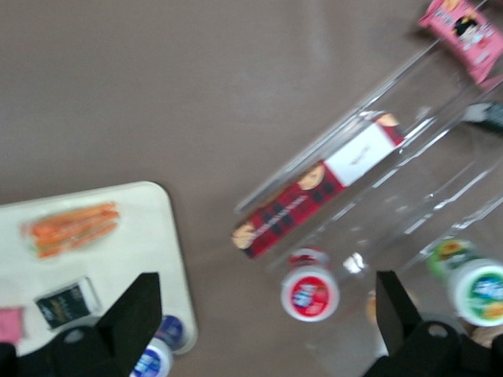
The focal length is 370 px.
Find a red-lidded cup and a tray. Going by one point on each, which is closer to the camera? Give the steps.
Red-lidded cup: pixel (310, 292), depth ≈ 38.2 cm
Tray: pixel (137, 234), depth ≈ 55.2 cm
Comparison: 38.2 < 55.2
Closer to the camera: red-lidded cup
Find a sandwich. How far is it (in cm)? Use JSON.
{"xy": [71, 226], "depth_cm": 49.3}
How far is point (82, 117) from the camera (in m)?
0.55
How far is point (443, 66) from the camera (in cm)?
53.2
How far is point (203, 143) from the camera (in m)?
0.55
